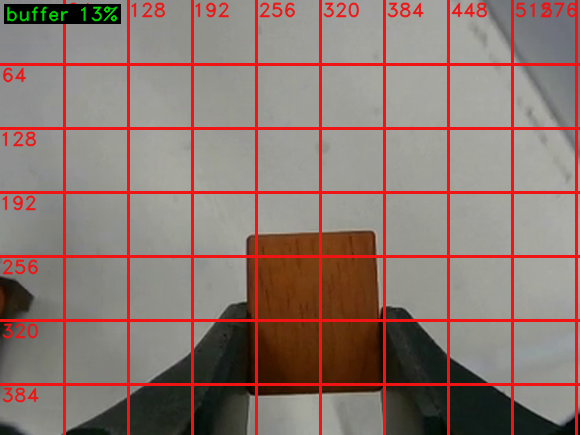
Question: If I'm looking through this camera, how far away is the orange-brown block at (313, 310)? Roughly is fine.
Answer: I'd say 0.14 m.

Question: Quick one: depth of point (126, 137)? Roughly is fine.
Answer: About 0.41 m from the camera.

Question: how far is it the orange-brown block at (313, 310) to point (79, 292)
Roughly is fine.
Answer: About 0.26 m, straight-line.

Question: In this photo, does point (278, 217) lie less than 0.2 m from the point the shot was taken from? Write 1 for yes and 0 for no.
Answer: 0

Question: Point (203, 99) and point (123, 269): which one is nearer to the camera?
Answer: Point (123, 269).

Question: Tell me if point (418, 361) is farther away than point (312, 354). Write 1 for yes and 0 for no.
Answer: 0

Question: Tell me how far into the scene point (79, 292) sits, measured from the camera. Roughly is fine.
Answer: The camera is 0.36 m from point (79, 292).

